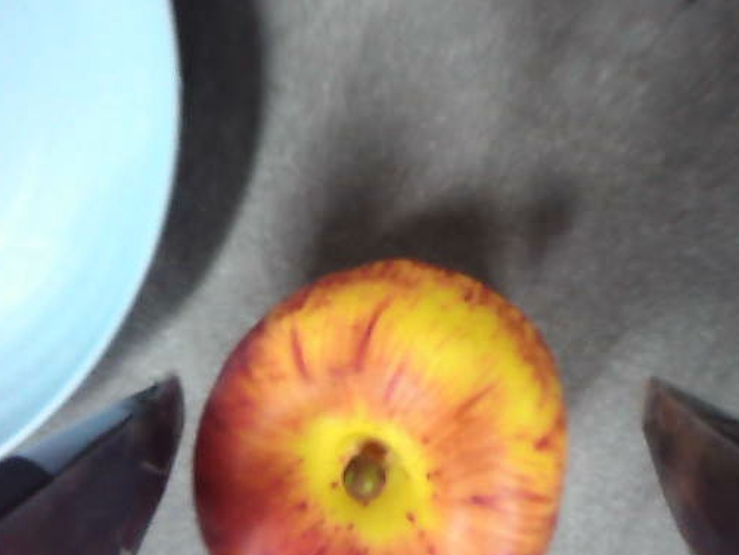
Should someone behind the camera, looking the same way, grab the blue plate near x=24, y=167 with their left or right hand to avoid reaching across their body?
Left
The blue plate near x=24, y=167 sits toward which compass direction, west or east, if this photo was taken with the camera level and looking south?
East
